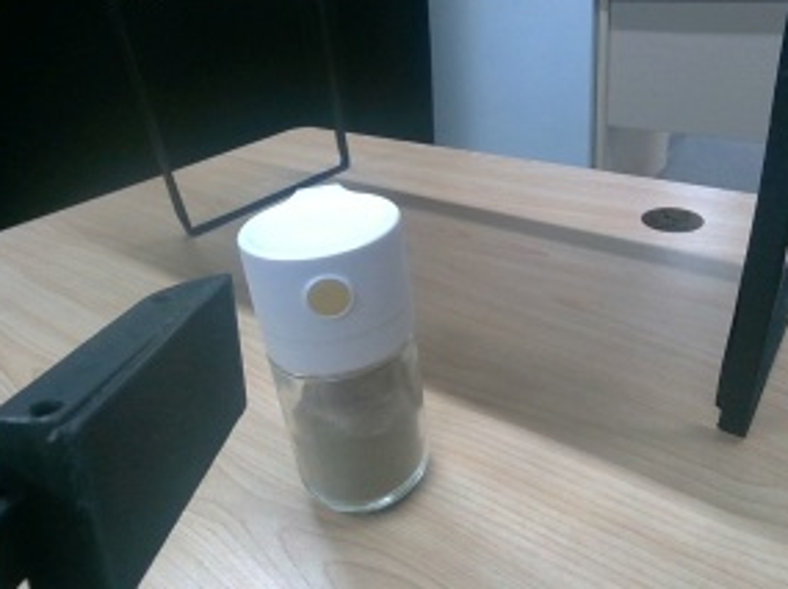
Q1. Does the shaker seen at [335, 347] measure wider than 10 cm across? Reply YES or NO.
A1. NO

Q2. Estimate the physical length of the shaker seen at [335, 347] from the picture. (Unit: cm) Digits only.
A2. 17.5

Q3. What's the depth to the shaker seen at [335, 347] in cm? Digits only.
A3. 28.1

